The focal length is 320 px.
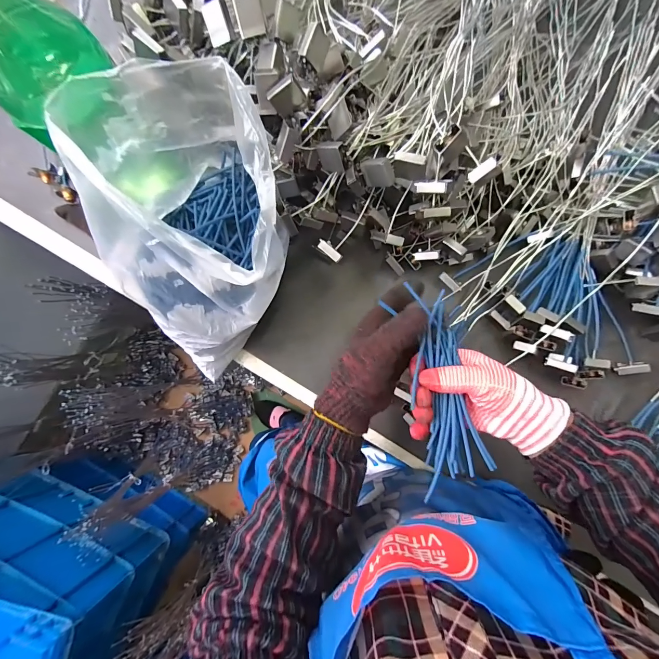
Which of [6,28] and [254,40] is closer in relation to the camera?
[6,28]

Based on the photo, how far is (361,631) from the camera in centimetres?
22.2

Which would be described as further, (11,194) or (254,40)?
(11,194)

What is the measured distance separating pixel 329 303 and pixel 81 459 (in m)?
1.074

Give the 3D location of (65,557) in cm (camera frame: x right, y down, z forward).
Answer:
(-52.3, 45.1, 63.2)

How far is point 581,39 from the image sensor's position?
509 millimetres

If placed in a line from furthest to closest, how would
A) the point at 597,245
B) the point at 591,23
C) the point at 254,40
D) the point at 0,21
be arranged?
the point at 591,23, the point at 597,245, the point at 254,40, the point at 0,21

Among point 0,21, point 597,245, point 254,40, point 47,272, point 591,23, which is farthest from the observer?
point 47,272

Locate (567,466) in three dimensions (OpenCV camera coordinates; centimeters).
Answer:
(21.0, 12.1, 28.3)

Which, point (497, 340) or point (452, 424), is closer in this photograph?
point (452, 424)

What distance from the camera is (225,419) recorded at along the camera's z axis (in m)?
1.154

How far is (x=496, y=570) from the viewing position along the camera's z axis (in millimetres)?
222

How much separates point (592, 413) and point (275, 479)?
0.455 m

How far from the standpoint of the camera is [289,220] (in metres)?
0.356

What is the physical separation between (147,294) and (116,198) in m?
0.119

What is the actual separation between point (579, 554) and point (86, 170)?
57.0cm

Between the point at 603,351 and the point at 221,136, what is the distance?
0.564 meters

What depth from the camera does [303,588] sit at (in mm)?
276

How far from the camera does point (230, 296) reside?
0.320 metres

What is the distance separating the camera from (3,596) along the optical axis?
0.542 m

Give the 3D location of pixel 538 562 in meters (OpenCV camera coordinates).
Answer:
(0.152, 0.169, 0.232)

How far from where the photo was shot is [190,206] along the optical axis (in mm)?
379

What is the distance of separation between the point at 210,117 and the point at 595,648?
0.489m
